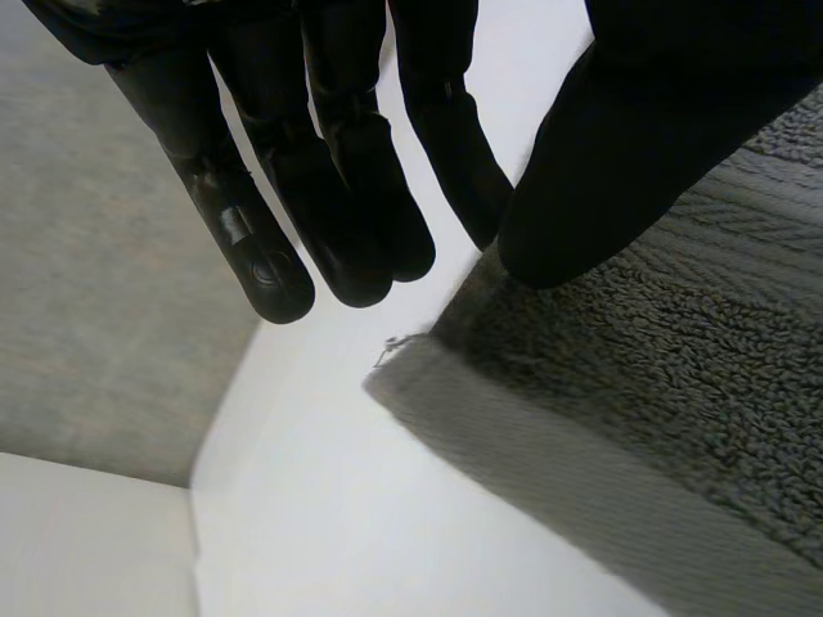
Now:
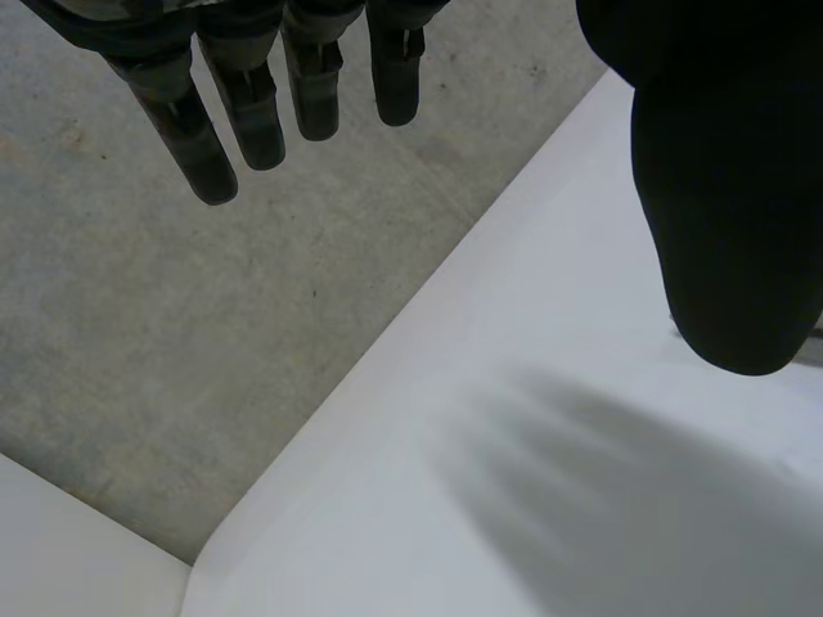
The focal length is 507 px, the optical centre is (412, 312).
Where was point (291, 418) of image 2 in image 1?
[241, 327]
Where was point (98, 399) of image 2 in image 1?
[30, 359]
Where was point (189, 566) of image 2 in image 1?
[185, 488]
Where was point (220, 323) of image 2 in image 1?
[137, 249]
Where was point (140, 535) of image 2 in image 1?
[126, 475]
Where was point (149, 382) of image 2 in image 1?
[81, 328]
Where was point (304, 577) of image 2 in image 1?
[312, 449]
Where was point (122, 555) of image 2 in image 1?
[118, 496]
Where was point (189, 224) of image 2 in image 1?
[64, 147]
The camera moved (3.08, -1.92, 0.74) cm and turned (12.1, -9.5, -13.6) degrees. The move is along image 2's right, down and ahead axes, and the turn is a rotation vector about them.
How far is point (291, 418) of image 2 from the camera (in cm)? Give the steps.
In image 1: (241, 327)
Lens distortion: small
With the camera's turn undone = (241, 327) rotated by (-12.1, 9.5, 13.6) degrees = (316, 402)
Shift in x = 316 - 291 = 25 px
Pixels from centre = 316 - 412 = -96 px
Depth = (focal length * move right - pixels from centre * move ahead) / shift = (507 * 3.08 - (-96) * 0.74) / 25 = (1561.56 - (-71.04)) / 25 = 1632.6 / 25 = 65.3 cm
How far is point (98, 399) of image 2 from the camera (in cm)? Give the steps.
In image 1: (30, 359)
Lens distortion: small
With the camera's turn undone = (30, 359) rotated by (-12.1, 9.5, 13.6) degrees = (129, 383)
Shift in x = 129 - 98 = 31 px
Pixels from centre = 129 - 412 = -283 px
Depth = (focal length * move right - pixels from centre * move ahead) / shift = (507 * 3.08 - (-283) * 0.74) / 31 = (1561.56 - (-209.42)) / 31 = 1770.98 / 31 = 57.1 cm
